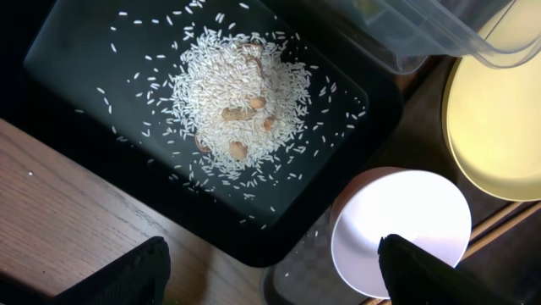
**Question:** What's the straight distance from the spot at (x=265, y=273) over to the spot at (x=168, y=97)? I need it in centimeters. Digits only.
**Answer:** 19.0

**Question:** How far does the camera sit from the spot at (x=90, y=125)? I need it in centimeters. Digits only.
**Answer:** 22.9

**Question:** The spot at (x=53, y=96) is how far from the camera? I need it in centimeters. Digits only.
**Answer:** 22.1

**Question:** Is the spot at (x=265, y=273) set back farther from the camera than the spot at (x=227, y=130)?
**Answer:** yes

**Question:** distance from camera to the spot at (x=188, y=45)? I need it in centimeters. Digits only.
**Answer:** 21.8

